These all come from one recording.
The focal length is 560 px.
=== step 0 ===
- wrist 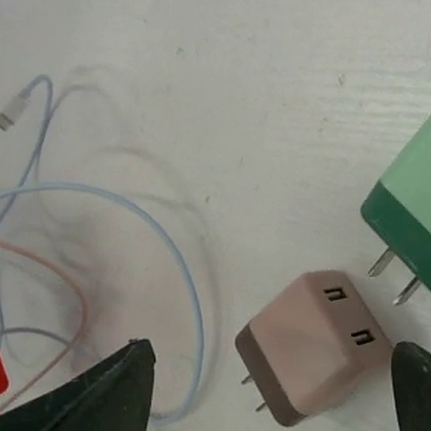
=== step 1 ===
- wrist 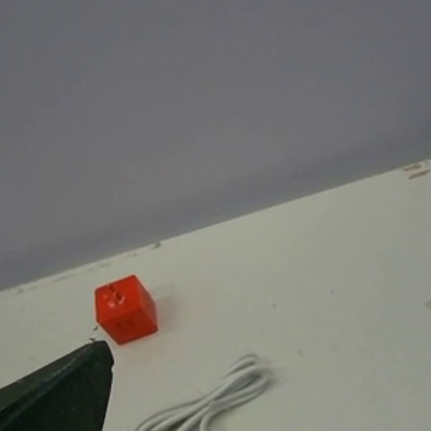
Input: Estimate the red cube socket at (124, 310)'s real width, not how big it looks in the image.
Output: 7.5 cm
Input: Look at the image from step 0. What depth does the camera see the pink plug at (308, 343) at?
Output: 19.0 cm
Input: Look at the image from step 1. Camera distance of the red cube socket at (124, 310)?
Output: 70.2 cm
